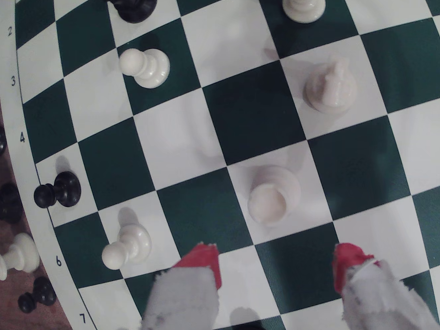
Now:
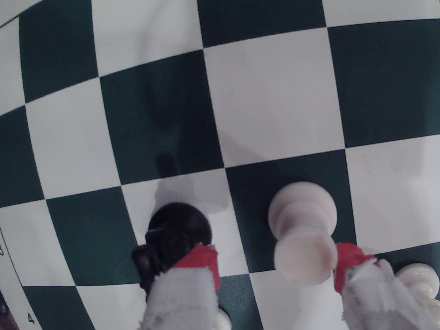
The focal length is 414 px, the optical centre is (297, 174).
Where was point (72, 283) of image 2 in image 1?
[62, 77]
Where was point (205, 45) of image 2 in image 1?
out of view
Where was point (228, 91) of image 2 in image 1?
out of view
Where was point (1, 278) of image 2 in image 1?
[7, 111]
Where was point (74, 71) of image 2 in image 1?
out of view
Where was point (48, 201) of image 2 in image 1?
[58, 20]
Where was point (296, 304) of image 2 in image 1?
[218, 33]
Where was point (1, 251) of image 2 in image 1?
[14, 83]
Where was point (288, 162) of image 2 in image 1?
out of view
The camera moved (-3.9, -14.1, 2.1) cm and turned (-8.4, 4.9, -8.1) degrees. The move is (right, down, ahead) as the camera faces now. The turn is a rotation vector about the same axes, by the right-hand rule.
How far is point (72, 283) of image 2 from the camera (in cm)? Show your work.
In image 1: (62, 77)
Lens distortion: too large to triangulate
Estimated depth ≈ 13.9 cm
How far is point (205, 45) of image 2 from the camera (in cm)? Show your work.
In image 1: out of view, so can't triangulate
Estimated depth ≈ 11.7 cm
